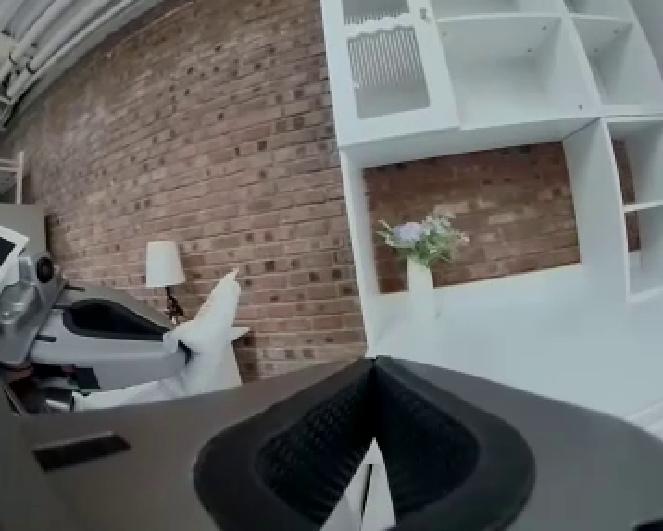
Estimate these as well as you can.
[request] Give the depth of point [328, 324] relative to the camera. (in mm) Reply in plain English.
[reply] 1075 millimetres or so.
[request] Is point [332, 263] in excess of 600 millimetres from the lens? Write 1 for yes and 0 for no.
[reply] 1
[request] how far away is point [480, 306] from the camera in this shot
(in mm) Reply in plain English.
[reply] It's about 825 millimetres away.
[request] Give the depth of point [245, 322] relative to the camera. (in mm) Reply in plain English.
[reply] Roughly 1170 millimetres.
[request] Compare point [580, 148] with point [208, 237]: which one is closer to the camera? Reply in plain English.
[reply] Point [580, 148] is in front.
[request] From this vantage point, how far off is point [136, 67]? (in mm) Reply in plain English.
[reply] Looks like 1225 millimetres.
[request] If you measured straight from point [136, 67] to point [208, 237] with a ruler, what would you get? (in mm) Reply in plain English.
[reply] It's about 1155 millimetres.
